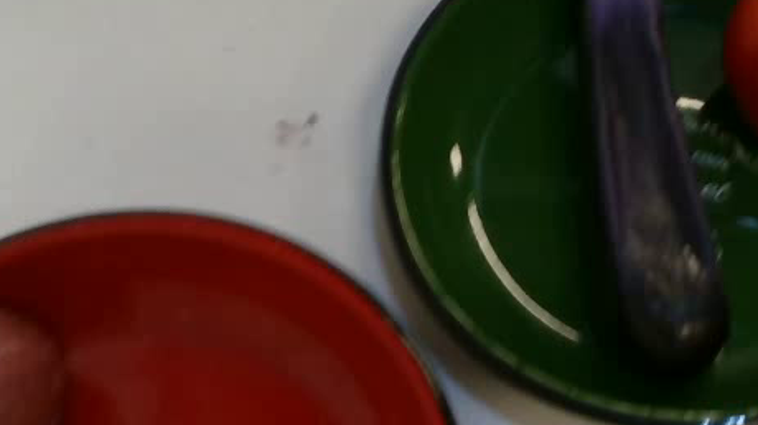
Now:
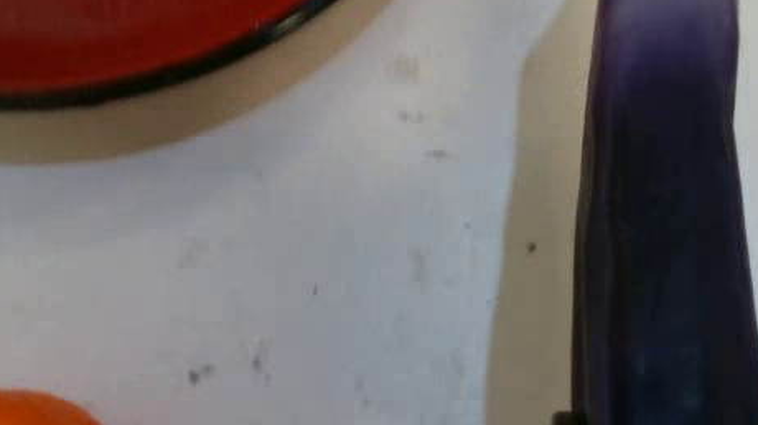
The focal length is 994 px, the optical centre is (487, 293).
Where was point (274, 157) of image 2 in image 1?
out of view
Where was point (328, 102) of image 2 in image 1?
out of view
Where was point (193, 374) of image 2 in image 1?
out of view
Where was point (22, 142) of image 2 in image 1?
out of view
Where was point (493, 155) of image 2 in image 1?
out of view
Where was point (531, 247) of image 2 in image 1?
out of view
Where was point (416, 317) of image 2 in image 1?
out of view
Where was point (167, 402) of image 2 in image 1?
out of view
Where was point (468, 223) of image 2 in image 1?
out of view
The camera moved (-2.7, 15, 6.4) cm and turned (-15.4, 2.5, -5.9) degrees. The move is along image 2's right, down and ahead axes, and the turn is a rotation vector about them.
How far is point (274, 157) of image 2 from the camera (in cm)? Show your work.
Same point in image 1: out of view, so can't triangulate
Estimated depth ≈ 27.1 cm
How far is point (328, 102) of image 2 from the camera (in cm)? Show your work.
Same point in image 1: out of view, so can't triangulate
Estimated depth ≈ 27.4 cm
